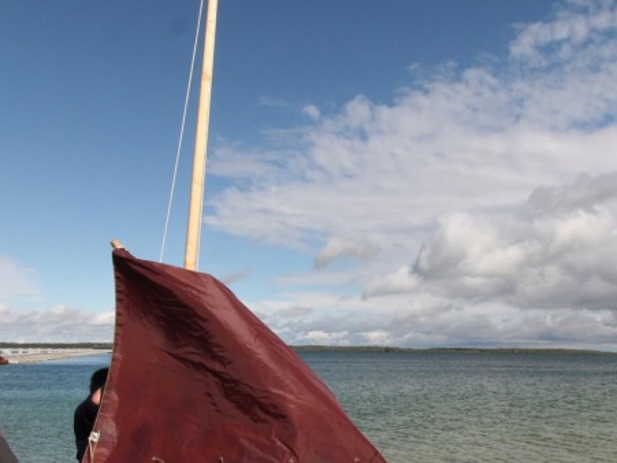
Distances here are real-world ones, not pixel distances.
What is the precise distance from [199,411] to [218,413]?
0.17 m

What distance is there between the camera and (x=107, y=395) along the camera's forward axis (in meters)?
5.58

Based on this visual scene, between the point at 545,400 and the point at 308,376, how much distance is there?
38642mm

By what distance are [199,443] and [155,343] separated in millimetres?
967

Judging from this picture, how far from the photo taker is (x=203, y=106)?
20.7 ft

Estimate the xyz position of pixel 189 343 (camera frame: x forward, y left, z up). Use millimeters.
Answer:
(5635, 1025, -1011)

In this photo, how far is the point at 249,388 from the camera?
5.59 meters

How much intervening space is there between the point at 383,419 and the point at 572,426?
8522 mm

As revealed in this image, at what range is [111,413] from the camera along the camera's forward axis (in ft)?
18.4

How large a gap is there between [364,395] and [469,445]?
1031 inches

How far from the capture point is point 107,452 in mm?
5527

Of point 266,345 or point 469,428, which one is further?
point 469,428

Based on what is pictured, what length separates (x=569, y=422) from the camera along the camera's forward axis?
26.9 m

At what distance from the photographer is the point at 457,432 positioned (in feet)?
81.0

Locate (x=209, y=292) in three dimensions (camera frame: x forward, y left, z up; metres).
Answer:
(5.70, 0.85, -0.57)

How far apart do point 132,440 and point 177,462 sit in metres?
0.44

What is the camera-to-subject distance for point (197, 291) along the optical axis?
5.64 meters

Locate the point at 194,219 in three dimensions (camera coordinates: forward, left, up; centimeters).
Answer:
(577, 97, 5)

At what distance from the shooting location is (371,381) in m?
68.4

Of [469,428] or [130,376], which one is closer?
[130,376]
